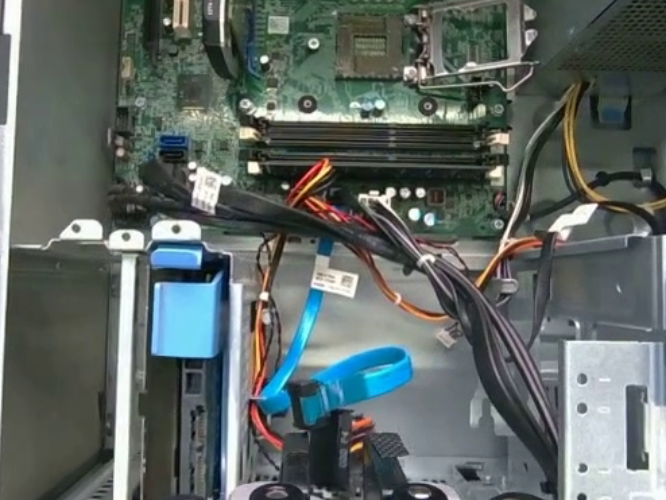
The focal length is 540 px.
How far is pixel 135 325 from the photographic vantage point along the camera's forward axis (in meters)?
0.191

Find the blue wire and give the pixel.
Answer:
(351,375)

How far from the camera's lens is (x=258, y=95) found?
0.334m

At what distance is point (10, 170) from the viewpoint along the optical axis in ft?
0.581

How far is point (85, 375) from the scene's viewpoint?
0.297 meters

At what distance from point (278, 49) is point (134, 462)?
255 mm

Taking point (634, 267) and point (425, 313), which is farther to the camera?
point (425, 313)

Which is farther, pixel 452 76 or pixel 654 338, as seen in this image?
pixel 452 76

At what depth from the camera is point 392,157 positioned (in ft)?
1.057

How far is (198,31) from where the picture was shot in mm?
336

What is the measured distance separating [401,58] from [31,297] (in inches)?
9.86

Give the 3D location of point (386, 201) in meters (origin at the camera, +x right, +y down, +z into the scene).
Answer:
(0.031, -0.028, 0.313)

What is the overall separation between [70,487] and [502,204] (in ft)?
0.941

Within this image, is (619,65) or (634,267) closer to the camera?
(634,267)

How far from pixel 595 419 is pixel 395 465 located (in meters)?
0.089

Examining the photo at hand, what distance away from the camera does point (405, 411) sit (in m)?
0.344

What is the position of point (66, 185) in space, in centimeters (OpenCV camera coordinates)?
(-13.3, -3.2, 25.9)

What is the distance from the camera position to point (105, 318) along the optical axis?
1.084 ft
